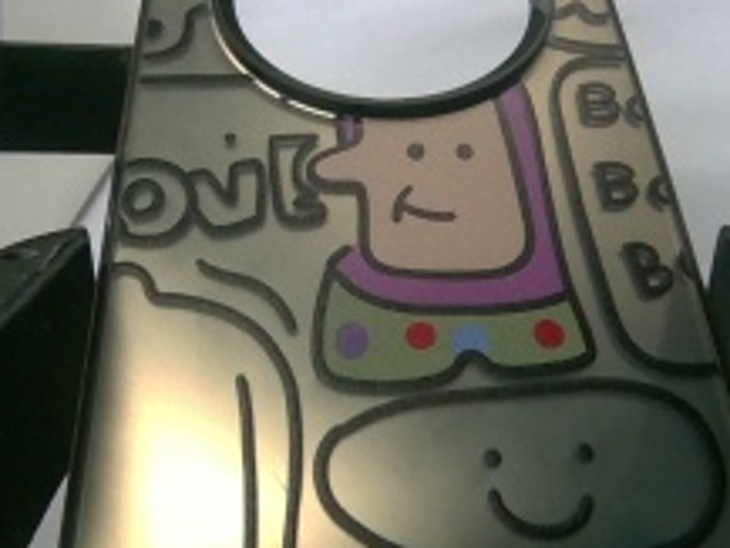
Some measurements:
Tell me the distance from the viewpoint to the case @ (428,368).
Answer: 80 mm
i need the depth for the spot at (677,347)
Answer: 82 mm
closer one? the spot at (15,82) / the spot at (233,183)
Answer: The spot at (233,183)
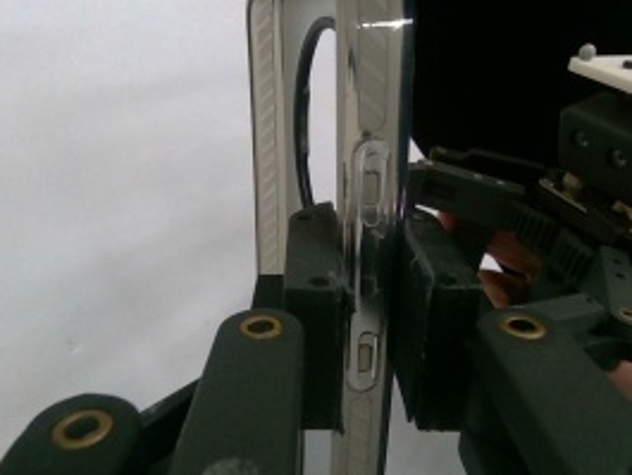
Tell me the distance from the viewpoint to the spot at (118,325).
Answer: 219 mm
i need the depth for the spot at (103,230)
Answer: 235 mm
closer one? the spot at (428,435) / the spot at (406,278)
Answer: The spot at (406,278)
